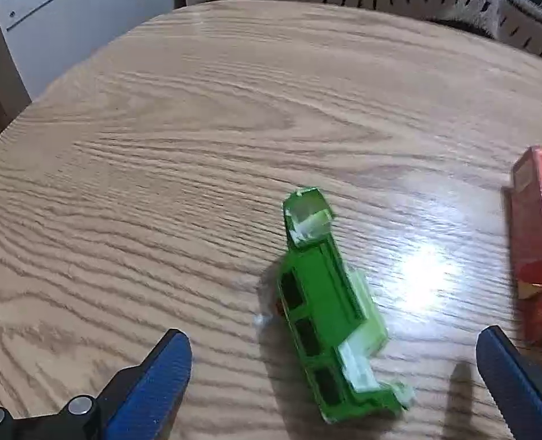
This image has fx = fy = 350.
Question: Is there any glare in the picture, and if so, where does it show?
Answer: Yes, a bright patch of reflected light shows on the tabletop to the right of the middle.

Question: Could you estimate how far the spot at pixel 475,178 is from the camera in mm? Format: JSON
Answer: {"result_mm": 155}

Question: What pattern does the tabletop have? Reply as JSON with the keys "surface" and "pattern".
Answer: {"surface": "tabletop", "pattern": "wood grain"}

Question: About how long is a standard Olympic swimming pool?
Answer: 50 metres

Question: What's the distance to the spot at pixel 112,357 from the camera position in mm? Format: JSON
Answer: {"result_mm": 122}

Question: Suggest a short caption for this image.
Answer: Small green object on a wooden table

